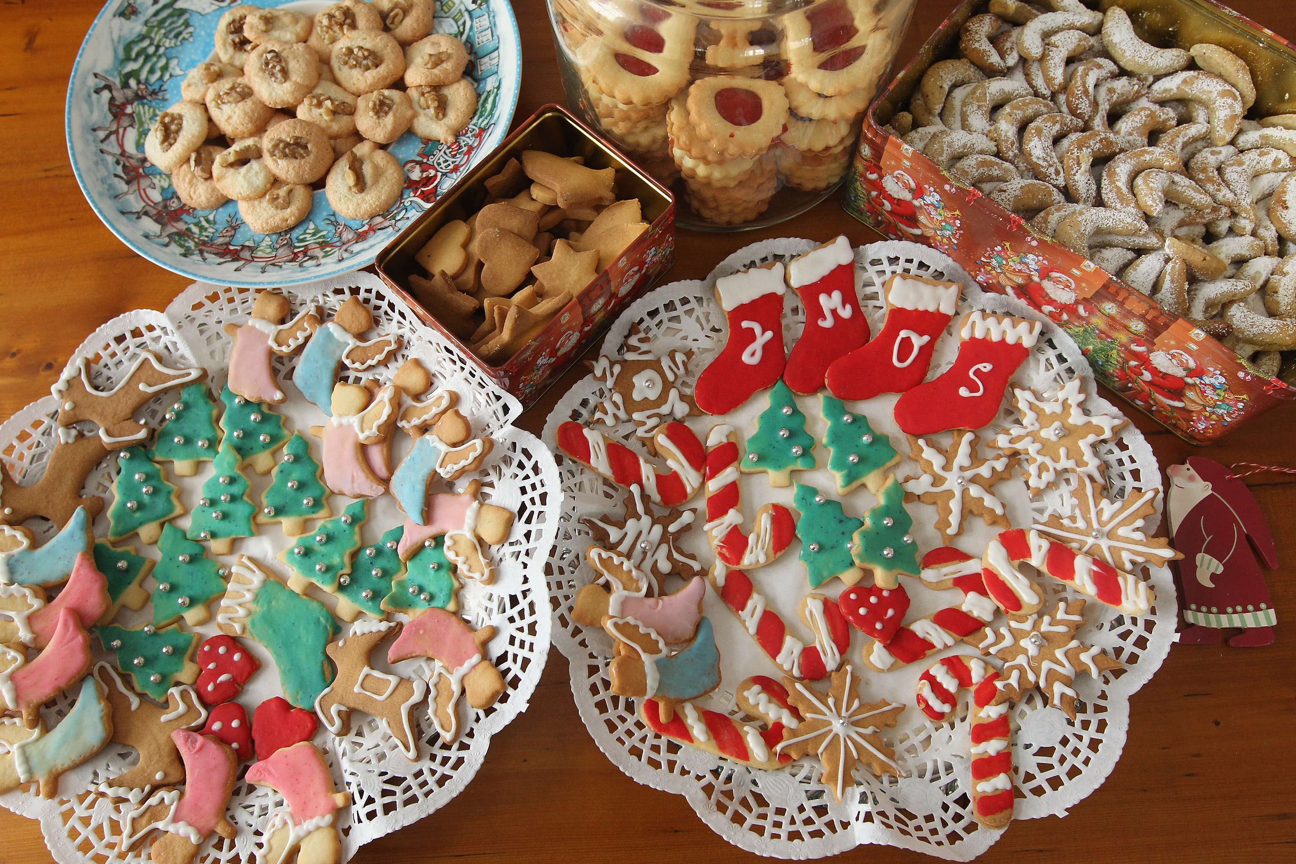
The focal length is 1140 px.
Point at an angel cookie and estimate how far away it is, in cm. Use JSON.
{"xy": [340, 352], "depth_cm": 59.3}
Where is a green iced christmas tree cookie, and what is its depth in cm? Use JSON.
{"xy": [223, 505], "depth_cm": 57.3}
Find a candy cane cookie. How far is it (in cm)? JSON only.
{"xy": [1058, 569], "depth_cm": 54.7}
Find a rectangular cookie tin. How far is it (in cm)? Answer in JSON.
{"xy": [592, 297], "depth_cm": 56.6}
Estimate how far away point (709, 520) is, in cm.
56.7
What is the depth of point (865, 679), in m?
0.551
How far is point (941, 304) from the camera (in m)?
0.591
